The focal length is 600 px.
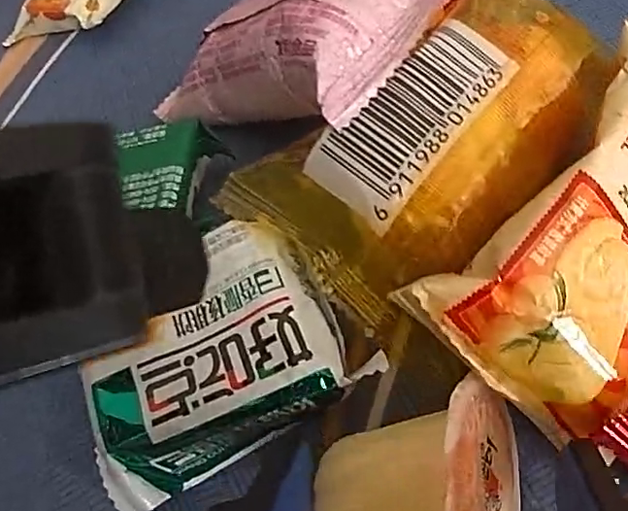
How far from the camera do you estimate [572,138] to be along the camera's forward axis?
0.424ft

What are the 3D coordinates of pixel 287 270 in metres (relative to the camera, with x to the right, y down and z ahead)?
(-0.006, 0.003, 0.140)

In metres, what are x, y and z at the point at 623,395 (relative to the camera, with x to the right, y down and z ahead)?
(0.062, 0.028, 0.106)

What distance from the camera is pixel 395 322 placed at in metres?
0.142

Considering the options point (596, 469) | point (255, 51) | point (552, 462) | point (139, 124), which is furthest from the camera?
point (139, 124)

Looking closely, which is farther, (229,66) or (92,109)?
(92,109)

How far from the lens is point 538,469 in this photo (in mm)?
126

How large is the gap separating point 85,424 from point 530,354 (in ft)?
0.413

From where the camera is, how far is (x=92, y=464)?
0.511ft

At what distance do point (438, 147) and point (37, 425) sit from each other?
14.2 cm

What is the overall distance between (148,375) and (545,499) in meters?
0.097

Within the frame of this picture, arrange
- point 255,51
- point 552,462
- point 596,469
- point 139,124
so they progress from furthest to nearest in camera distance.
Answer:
point 139,124 > point 255,51 > point 552,462 > point 596,469

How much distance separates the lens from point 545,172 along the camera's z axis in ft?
0.420

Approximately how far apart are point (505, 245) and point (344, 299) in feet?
0.142

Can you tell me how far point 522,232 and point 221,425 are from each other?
0.075m

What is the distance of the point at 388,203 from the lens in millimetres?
126

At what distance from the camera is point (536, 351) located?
0.106 meters

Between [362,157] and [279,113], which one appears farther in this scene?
[279,113]

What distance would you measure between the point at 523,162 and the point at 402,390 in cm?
6.2

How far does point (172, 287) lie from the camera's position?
0.105 meters

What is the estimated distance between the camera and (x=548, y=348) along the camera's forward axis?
0.343 feet

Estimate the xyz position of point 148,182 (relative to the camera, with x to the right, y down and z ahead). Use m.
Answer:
(-0.047, -0.021, 0.163)

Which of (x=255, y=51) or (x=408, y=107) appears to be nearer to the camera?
(x=408, y=107)
